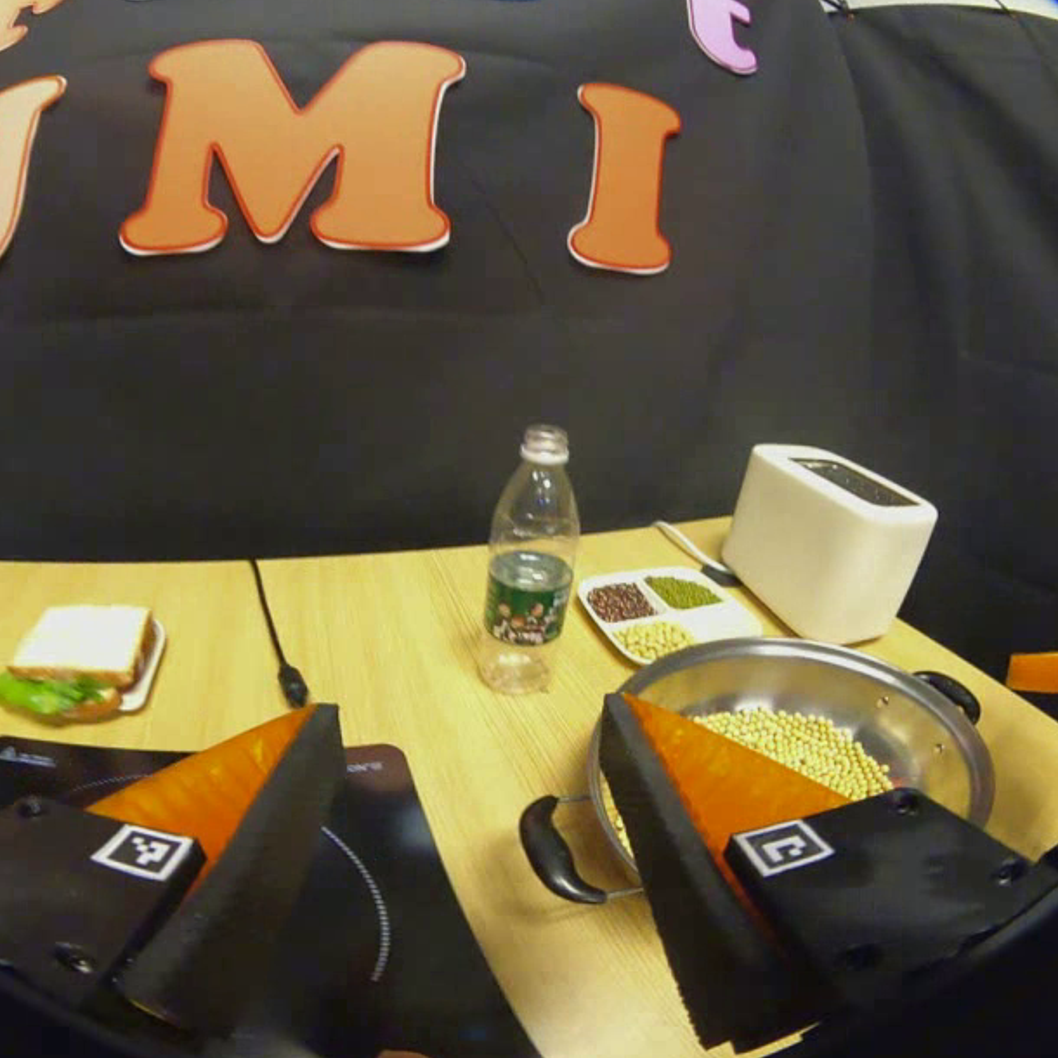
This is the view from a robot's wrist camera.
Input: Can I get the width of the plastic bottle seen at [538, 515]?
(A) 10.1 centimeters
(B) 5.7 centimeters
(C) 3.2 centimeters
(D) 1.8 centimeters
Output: (B)
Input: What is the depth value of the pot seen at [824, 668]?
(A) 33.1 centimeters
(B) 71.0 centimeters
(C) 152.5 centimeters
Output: (A)
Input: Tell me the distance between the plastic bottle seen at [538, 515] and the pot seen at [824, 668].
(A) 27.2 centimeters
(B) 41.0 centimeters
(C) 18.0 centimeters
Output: (A)
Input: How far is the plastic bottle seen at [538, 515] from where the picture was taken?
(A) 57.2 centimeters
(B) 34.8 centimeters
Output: (B)
